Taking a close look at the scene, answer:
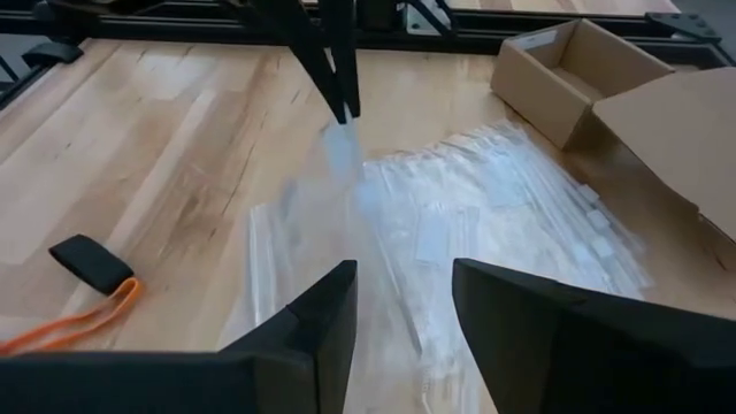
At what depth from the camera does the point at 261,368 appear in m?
0.037

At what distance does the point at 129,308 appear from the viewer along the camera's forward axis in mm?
234

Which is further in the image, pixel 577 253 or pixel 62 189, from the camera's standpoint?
pixel 62 189

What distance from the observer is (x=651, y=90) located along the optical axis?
0.983 feet

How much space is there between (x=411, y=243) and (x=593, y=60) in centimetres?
28.3

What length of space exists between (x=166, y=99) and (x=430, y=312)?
0.333 m

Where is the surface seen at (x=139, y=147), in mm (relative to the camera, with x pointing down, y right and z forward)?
(-55, -206, 329)

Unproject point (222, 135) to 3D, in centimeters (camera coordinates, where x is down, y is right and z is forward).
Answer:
(-6.8, -13.6, 34.0)

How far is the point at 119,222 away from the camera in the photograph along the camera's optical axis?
10.92 inches

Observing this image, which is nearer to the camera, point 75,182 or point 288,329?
point 288,329

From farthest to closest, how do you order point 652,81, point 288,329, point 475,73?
point 475,73, point 652,81, point 288,329

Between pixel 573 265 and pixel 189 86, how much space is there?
393 millimetres

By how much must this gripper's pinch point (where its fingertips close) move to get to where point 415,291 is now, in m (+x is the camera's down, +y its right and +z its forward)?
(0.034, 0.018, 0.129)

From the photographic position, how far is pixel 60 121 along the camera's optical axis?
35.2 cm

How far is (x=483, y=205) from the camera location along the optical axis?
0.927 feet

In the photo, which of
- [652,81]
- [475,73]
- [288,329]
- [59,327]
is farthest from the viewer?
[475,73]

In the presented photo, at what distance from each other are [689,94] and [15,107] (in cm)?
61.5

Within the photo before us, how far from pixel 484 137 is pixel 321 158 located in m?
0.146

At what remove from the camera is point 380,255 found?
0.255m

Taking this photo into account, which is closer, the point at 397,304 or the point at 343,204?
the point at 397,304

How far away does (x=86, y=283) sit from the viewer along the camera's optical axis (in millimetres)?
243

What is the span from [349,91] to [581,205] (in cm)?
21.2

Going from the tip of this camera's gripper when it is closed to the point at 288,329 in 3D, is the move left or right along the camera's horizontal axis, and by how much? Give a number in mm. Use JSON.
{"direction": "left", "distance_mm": 25}

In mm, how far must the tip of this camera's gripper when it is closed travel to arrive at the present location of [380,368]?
124

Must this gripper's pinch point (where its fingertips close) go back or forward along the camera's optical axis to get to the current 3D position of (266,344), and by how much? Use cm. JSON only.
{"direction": "back", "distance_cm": 5.1}

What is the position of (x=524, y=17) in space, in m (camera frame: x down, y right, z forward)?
(-0.230, 0.185, 0.443)

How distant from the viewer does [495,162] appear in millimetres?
310
